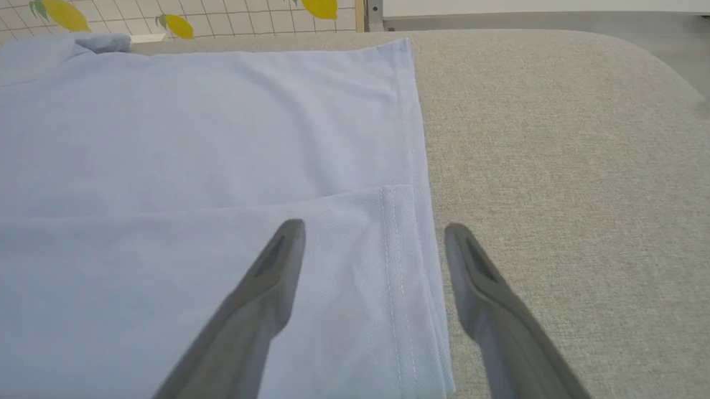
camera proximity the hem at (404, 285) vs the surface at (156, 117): The hem at (404, 285).
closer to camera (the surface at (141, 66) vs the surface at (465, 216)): The surface at (465, 216).
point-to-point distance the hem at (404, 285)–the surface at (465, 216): 0.059 m.
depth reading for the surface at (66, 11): 0.789 m.
